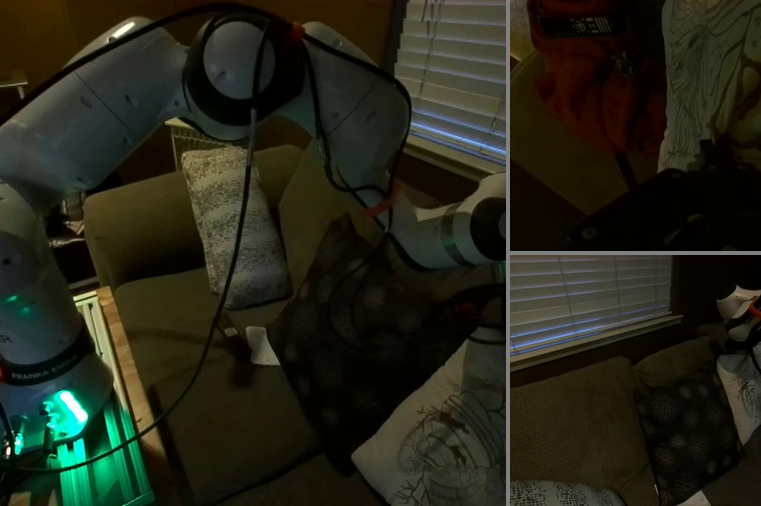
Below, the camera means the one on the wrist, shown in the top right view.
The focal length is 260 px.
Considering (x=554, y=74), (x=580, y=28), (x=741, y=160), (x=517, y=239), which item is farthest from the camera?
(x=517, y=239)

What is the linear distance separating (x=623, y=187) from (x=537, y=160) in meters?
0.285

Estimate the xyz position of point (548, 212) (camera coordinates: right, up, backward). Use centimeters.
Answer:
(-39.0, -39.6, -122.1)

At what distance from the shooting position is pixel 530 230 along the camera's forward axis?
46.93 inches

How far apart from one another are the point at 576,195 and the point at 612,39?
1.573 ft

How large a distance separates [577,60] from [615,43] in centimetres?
10.7

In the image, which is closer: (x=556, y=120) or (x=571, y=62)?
(x=571, y=62)

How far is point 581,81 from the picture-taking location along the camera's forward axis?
685 millimetres

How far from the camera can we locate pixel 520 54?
1773 mm

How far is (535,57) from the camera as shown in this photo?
0.899 meters

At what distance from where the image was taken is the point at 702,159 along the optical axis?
137mm

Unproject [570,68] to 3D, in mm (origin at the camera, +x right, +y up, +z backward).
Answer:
(-162, 145, -680)

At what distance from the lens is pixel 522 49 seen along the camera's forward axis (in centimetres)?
176.8

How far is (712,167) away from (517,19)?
1725 mm

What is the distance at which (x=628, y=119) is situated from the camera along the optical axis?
0.641 metres

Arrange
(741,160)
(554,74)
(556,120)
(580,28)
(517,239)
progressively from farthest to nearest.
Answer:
(517,239), (556,120), (554,74), (580,28), (741,160)

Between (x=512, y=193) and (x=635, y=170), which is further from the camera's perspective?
(x=512, y=193)

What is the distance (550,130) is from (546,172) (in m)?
0.136

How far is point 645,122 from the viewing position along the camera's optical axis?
26.34 inches

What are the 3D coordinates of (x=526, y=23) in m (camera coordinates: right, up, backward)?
(-0.611, 0.582, -1.553)

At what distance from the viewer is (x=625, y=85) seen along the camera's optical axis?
0.650 metres

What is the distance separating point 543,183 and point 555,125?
21.4cm

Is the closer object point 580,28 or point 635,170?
point 580,28
